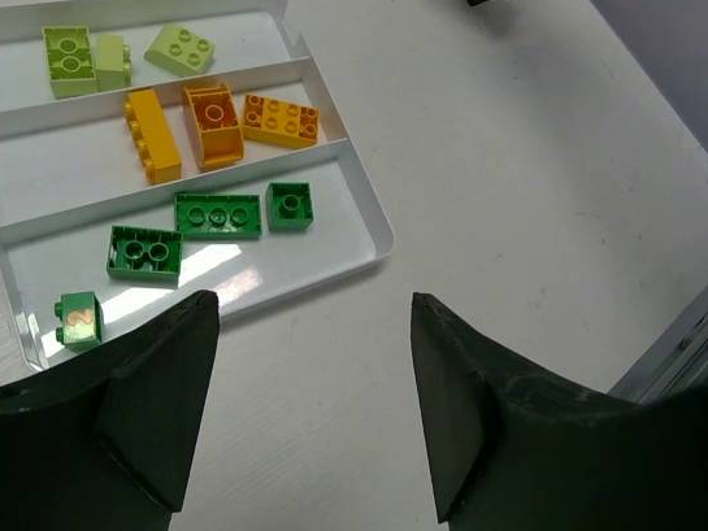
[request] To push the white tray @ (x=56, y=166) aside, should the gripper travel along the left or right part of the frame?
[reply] Left.
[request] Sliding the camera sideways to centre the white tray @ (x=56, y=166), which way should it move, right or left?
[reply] Left.
